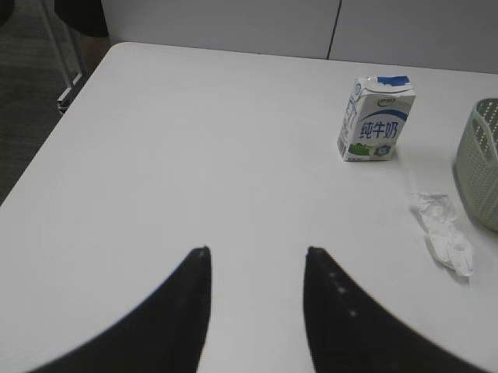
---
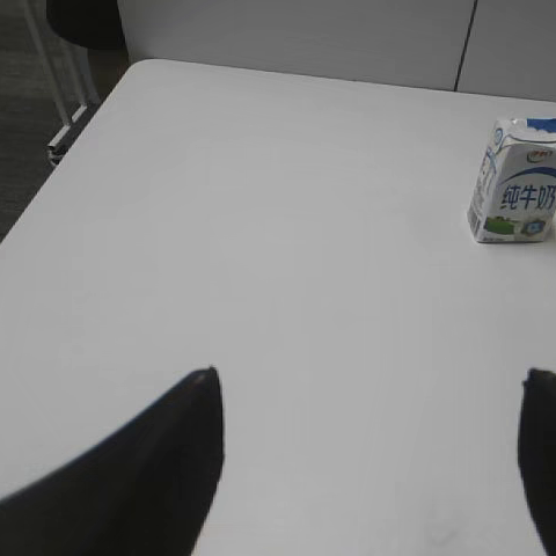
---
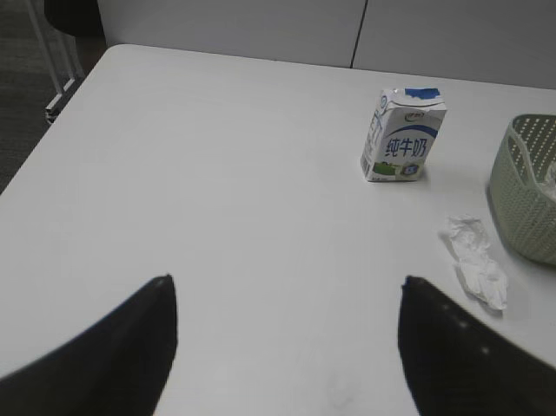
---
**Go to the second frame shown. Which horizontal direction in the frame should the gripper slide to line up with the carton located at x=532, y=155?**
right

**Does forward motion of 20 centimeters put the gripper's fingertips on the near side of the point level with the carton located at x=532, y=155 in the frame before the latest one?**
Yes

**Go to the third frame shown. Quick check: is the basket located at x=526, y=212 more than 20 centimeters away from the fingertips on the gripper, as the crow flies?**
Yes

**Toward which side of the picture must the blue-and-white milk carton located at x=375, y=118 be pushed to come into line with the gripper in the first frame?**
left

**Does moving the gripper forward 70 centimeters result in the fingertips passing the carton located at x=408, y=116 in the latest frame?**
Yes

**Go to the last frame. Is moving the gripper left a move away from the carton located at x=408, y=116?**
Yes

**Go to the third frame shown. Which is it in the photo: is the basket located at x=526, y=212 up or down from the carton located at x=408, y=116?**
down

